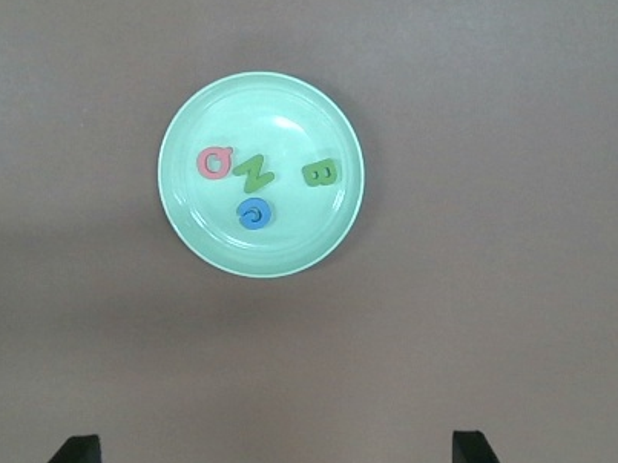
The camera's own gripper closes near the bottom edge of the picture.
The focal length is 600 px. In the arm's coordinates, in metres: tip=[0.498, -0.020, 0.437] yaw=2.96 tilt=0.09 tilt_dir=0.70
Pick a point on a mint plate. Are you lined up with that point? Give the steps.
Mint plate: at (269, 111)
Spot straight below the gripper: (325, 208)
Error right in the image ≈ -0.054 m
Error up in the image ≈ 0.095 m
Image right, in the arm's axes = (cos(yaw), sin(yaw)) = (cos(2.96), sin(2.96)) = (-0.984, 0.181)
Image up, in the arm's axes = (-sin(yaw), cos(yaw)) = (-0.181, -0.984)
Move = error right · image right + error up · image up = -0.054 · (-0.984, 0.181) + 0.095 · (-0.181, -0.984) = (0.036, -0.103) m
Goal = tip + move = (0.498, -0.020) + (0.036, -0.103) = (0.534, -0.123) m
Distance to move = √(0.036² + (-0.103)²) = 0.109 m
Lined up (within 0.02 m)? 0.109 ≥ 0.02, so no
